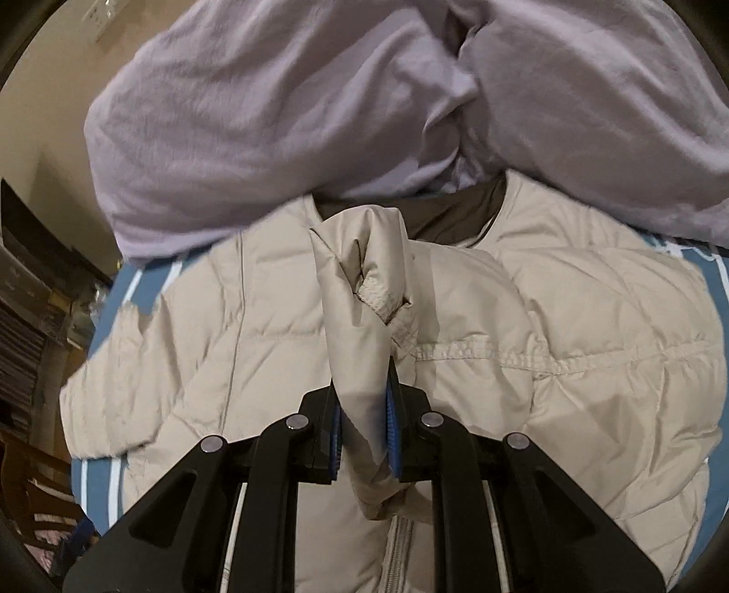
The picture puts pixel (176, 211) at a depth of 30 cm.
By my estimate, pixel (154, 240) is 35 cm from the camera.
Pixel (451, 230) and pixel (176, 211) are 33 cm apart.
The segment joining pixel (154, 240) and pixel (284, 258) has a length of 28 cm.
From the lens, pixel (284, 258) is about 26 cm away.
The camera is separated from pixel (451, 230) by 23 cm.
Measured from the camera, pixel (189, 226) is 32 cm away.
